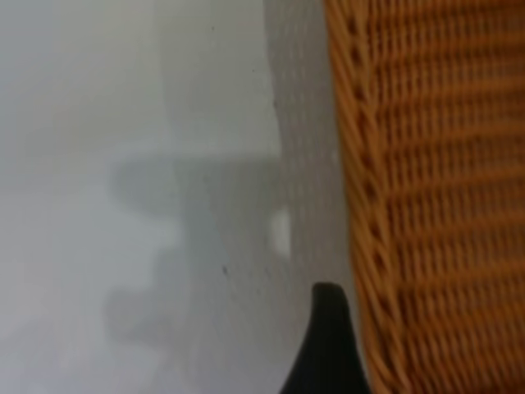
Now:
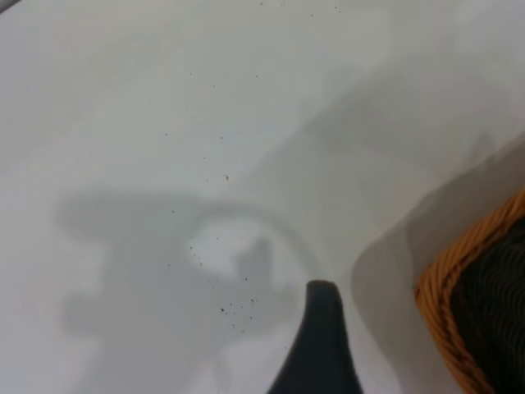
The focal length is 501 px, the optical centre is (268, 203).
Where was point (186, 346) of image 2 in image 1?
[167, 287]
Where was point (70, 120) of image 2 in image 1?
out of view
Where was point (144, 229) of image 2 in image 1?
[157, 128]
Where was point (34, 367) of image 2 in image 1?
out of view
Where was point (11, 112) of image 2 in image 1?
out of view
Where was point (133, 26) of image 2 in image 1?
out of view
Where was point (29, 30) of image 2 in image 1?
out of view
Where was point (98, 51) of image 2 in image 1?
out of view
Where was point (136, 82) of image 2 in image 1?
out of view
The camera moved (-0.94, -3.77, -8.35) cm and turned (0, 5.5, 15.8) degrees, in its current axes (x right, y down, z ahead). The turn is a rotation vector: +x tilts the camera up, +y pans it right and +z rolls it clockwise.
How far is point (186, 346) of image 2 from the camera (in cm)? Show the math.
Match in image 1: (167, 287)
Lens distortion: small
With the camera's turn undone = (167, 287) rotated by (0, -5.5, -15.8) degrees = (144, 320)
Disparity in x = 144 − 186 = -42 px
Pixels from centre = 144 − 268 = -124 px
Depth = (focal length × move right − pixels from centre × move ahead) / disparity = (501 × (-0.94) − (-124) × (-8.35)) / (-42) = (-470.94 − 1035.4) / (-42) = -1506.34 / (-42) = 35.9 cm
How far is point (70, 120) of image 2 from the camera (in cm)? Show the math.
Match in image 1: out of view, so can't triangulate
Estimated depth ≈ 34.8 cm
